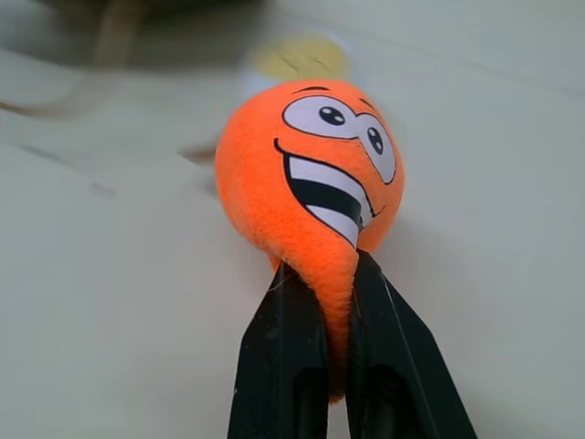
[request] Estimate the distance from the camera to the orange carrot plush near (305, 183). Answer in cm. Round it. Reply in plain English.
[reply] Roughly 8 cm.
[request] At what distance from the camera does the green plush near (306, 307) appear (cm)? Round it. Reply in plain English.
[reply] No green plush in view, so I can't say.
